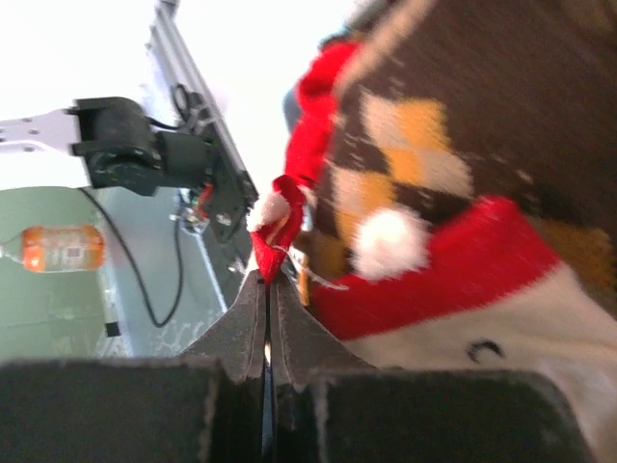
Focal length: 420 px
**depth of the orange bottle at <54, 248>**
It's 77.4 cm away.

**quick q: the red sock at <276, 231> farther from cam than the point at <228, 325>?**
Yes

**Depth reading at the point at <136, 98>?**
The depth is 70.4 cm.

